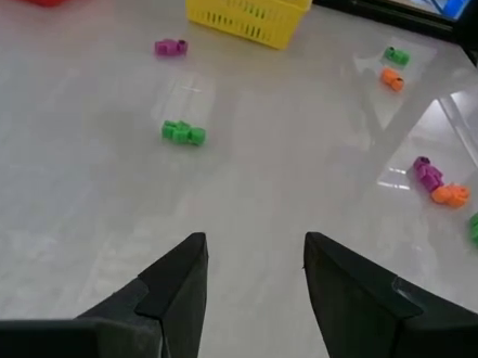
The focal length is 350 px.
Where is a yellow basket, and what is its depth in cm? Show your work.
Pixel: (240, 12)
Edges: (189, 19), (299, 19)
Span in the image = 299 − 189 = 110 px
Real span ≈ 13.0 cm
Distance from the camera = focal length × real span / span in the image = 350 × 13.0 / 110 = 41.4 cm
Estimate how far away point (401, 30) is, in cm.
57.7
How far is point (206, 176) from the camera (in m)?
0.258
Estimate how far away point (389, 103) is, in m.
0.398
